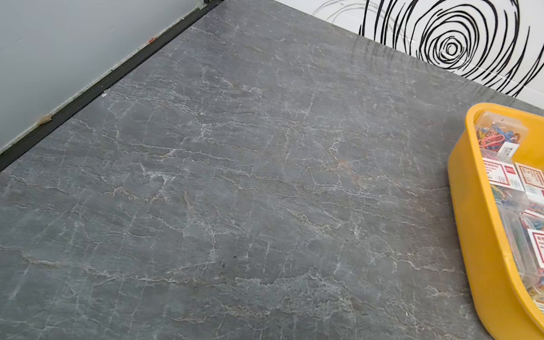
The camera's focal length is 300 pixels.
Guess how far the spot at (75,11) is from the lens. (Unit: centimeters) -> Depth: 39.0 cm.
For this photo, is the spot at (324,10) or the spot at (341,246) closer to the camera? -> That's the spot at (341,246).
Taking the spot at (73,154) as the closer one, how much farther is the spot at (515,8) (centimeters)? -> 12.0 cm.
Tell me the distance between the spot at (515,8) and the spot at (324,10). (Unit: centimeters) -> About 31.2 cm apart.
Estimate depth: the spot at (60,205). (Unit: centimeters) -> Approximately 27.5 cm.
In this photo, does the spot at (71,35) lie less than 70 cm from the point the shot was taken from? -> yes
